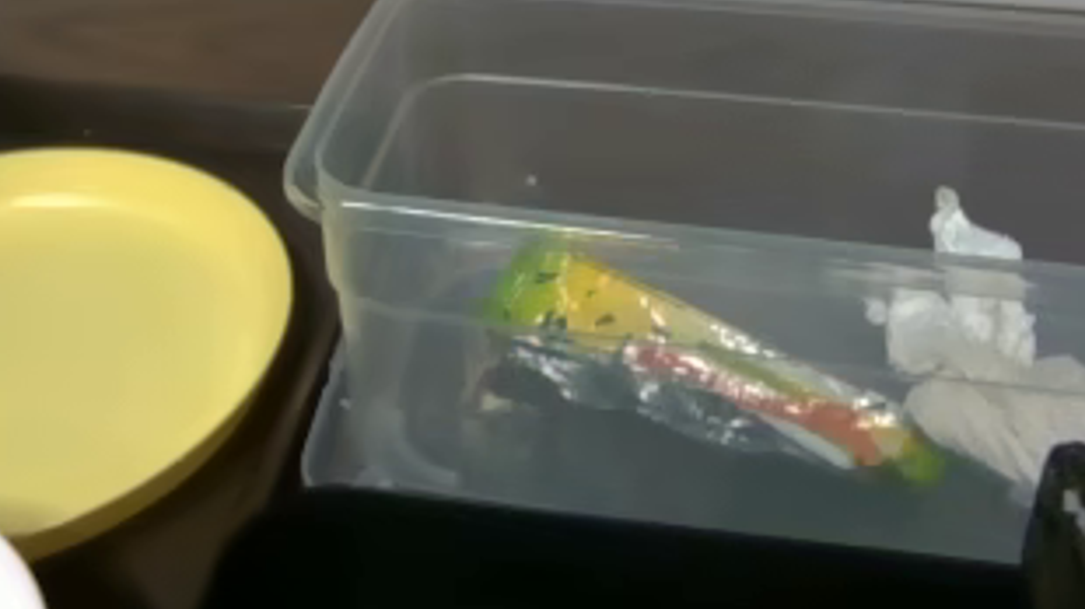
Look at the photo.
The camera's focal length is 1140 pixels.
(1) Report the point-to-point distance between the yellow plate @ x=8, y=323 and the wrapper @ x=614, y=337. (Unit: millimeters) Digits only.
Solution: 202
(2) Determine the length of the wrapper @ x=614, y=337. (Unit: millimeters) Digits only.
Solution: 105
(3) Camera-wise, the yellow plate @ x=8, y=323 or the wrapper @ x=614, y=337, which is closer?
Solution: wrapper
